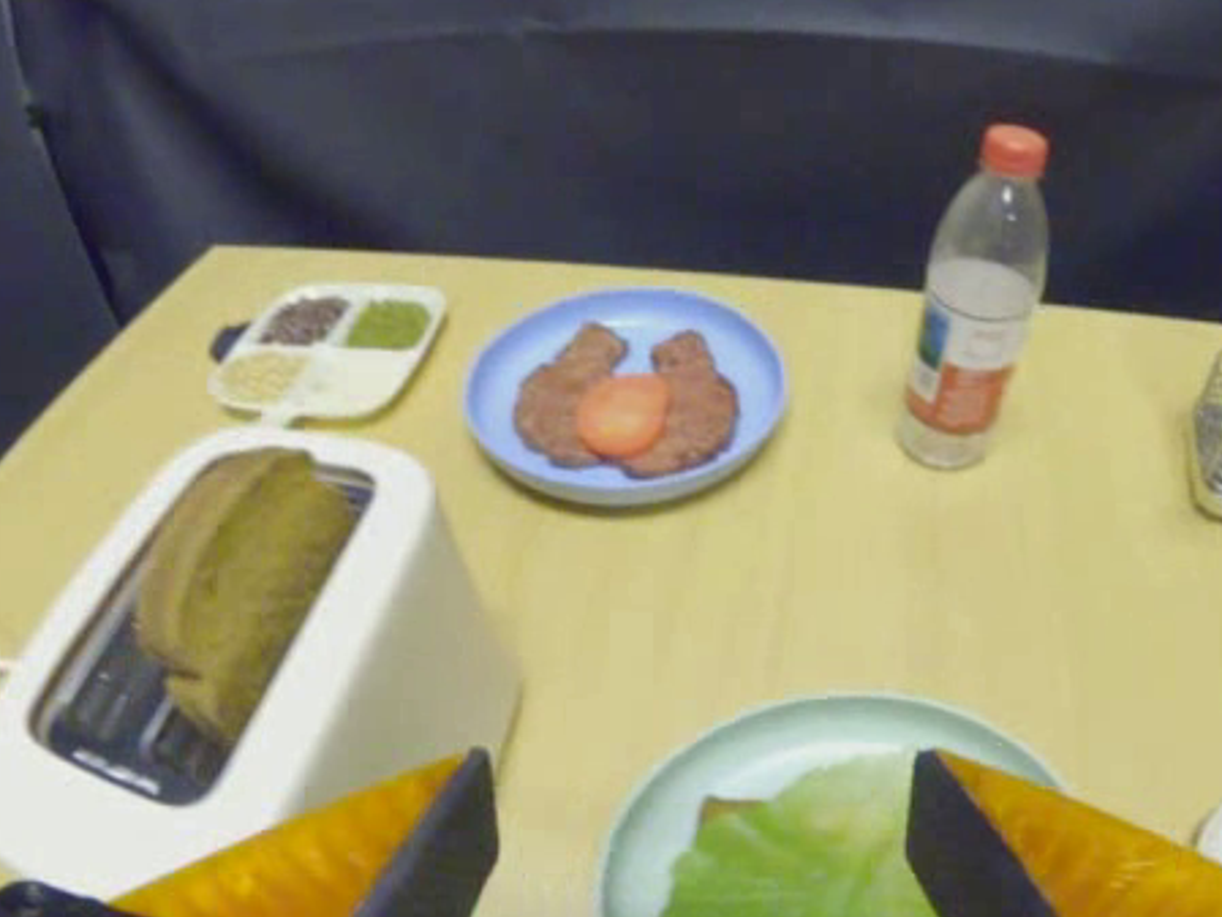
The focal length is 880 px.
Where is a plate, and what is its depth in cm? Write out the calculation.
Pixel: (643, 308)
Edge pixels: (466, 397), (785, 397)
Size in pixels = 785 − 466 = 319 px
Real size ≈ 20.3 cm
Distance from the camera = focal length × real size ÷ size in pixels = 880 × 20.3 ÷ 319 = 56.0 cm
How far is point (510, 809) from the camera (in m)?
0.335
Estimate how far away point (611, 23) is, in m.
0.676
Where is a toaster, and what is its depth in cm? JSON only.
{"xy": [110, 790], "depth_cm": 17.7}
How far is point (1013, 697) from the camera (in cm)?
38.8
